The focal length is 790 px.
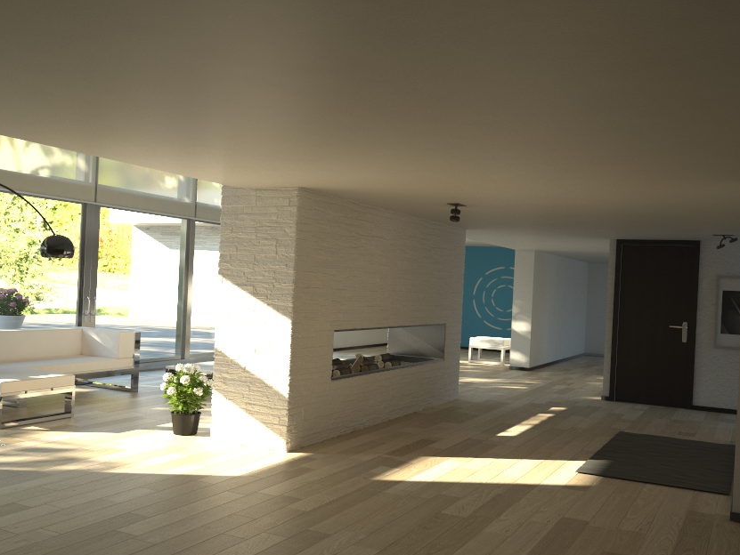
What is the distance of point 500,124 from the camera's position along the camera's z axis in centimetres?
335

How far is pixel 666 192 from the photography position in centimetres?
525

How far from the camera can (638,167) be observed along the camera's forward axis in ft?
14.1

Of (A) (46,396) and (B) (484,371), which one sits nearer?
(A) (46,396)

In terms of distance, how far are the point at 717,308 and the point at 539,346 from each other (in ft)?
14.5

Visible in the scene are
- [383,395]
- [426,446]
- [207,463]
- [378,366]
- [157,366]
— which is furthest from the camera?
[157,366]

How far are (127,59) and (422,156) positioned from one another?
77.5 inches

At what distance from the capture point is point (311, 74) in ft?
8.72

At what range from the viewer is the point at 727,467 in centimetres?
603

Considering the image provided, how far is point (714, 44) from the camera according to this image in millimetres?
2193

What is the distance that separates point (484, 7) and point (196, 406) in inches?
192

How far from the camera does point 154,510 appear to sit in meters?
4.15

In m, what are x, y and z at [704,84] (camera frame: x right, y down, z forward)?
(1.08, -0.62, 2.61)

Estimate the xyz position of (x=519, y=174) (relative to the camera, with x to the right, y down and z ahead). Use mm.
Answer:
(886, -610, 4731)

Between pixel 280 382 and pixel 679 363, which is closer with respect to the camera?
pixel 280 382

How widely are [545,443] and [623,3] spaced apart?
17.2 feet

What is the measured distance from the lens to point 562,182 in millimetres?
4996

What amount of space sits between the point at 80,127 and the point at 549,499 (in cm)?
343

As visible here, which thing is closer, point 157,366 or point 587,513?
point 587,513

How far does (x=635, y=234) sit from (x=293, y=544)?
624cm

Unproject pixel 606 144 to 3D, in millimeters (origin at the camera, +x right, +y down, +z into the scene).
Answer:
(1088, -612, 3685)

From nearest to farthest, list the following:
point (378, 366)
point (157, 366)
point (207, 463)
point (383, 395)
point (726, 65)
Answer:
point (726, 65) → point (207, 463) → point (383, 395) → point (378, 366) → point (157, 366)

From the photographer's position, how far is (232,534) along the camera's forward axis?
383 cm
